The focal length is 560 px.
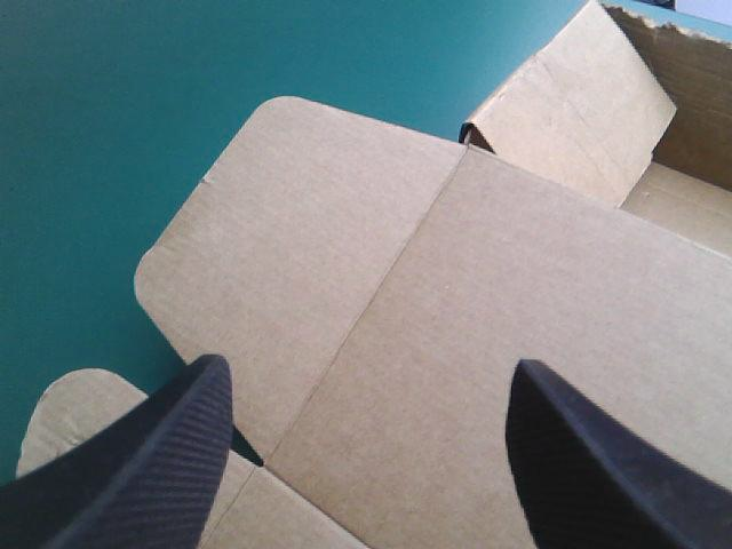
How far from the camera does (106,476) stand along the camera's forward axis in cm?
7.4

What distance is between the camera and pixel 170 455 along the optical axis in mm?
88

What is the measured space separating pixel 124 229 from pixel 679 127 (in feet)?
1.285

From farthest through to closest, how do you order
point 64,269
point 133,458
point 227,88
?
1. point 227,88
2. point 64,269
3. point 133,458

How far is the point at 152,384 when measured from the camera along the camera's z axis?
300 mm

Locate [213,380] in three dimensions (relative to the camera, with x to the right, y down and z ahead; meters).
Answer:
(-0.029, 0.025, 0.107)

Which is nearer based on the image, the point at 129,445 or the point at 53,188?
the point at 129,445

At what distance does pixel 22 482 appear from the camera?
71mm

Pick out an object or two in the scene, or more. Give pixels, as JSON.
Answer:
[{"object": "lid panel", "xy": [493, 296]}, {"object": "tray", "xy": [652, 103]}]

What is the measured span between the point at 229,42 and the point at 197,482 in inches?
19.08

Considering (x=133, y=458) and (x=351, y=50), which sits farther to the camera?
(x=351, y=50)

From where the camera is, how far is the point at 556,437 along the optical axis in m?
0.096

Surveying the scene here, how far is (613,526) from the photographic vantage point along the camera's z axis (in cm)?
7.6

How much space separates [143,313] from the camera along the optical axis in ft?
1.079

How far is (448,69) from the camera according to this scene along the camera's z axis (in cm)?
51.0

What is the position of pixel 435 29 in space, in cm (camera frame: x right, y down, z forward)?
(6.9, -21.4, 55.4)

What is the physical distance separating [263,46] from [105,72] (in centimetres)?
13.6

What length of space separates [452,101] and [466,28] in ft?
0.412
